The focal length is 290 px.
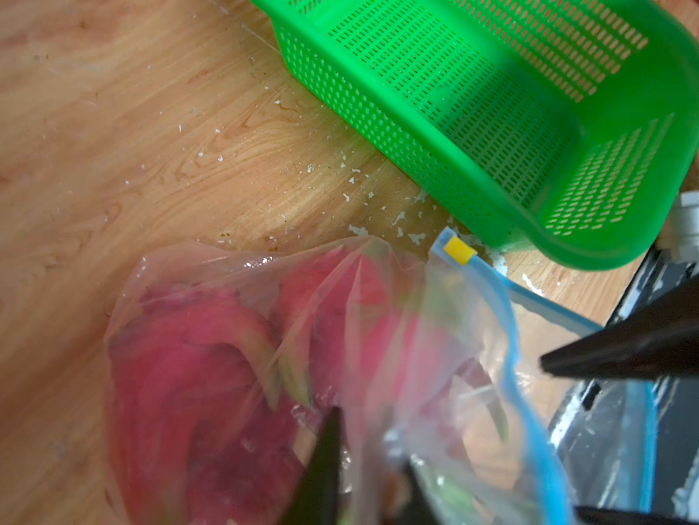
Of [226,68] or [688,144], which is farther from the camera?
[226,68]

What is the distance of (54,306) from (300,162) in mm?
220

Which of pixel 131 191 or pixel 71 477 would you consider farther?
pixel 131 191

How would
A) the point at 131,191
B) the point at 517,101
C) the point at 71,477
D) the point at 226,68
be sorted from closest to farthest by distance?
the point at 71,477 < the point at 131,191 < the point at 226,68 < the point at 517,101

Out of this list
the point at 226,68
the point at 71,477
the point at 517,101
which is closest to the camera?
the point at 71,477

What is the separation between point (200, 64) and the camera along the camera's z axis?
290 millimetres

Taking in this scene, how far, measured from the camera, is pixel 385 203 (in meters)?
0.281

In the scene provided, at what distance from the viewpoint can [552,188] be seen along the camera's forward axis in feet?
0.997

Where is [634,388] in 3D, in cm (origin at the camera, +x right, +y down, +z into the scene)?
(26.7, 11.0, 27.2)

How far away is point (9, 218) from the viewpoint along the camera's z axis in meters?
0.238

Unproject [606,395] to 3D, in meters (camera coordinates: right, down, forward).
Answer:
(0.237, 0.114, 0.268)

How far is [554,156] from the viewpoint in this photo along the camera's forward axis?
0.314m

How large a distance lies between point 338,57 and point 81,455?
31.7cm

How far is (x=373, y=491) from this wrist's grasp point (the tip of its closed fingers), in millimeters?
23

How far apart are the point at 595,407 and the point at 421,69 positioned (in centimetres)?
35.7

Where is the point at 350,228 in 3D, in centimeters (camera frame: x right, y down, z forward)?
(0.1, -3.0, 27.1)

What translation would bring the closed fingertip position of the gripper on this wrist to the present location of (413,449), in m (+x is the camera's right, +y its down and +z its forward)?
(0.037, 0.059, 0.086)

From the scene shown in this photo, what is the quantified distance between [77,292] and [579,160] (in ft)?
1.586

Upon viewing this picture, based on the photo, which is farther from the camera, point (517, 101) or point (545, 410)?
point (517, 101)

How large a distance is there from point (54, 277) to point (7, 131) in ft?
0.432

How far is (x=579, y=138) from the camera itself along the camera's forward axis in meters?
0.322

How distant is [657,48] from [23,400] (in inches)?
22.54

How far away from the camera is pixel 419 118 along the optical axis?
0.202m

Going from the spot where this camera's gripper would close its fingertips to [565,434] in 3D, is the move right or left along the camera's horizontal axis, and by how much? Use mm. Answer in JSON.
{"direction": "right", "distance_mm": 185}

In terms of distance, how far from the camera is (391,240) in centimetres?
27.3

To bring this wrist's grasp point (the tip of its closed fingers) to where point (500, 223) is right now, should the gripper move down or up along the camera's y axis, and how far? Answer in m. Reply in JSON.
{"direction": "up", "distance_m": 0.077}

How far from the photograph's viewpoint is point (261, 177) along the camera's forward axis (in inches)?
10.67
